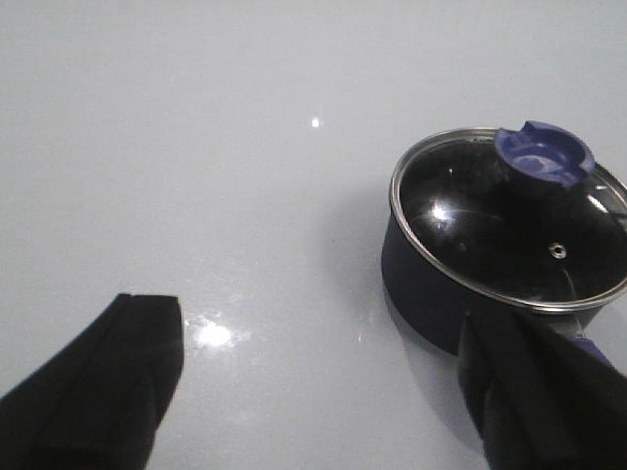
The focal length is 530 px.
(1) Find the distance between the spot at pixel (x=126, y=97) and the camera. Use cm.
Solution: 55.9 centimeters
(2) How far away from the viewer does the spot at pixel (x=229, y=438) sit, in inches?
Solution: 13.2 inches
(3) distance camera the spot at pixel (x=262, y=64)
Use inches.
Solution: 24.4 inches
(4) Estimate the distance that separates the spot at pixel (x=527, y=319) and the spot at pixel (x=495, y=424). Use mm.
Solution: 21 millimeters
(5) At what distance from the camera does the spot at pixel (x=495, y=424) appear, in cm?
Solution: 9.5 centimeters
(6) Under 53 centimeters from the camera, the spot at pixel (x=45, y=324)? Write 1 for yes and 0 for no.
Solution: 1
